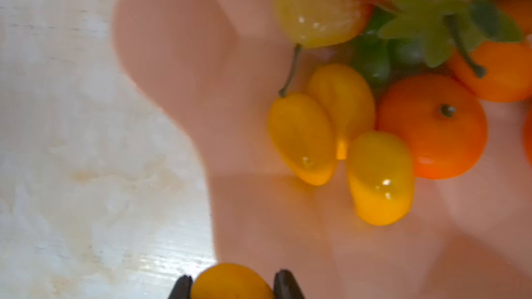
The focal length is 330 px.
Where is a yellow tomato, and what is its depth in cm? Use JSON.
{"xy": [340, 89], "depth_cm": 13.8}
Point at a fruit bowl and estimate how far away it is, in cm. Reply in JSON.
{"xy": [511, 275], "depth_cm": 12.8}
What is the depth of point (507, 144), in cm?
14.2
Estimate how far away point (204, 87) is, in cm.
13.6
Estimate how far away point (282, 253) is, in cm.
12.9
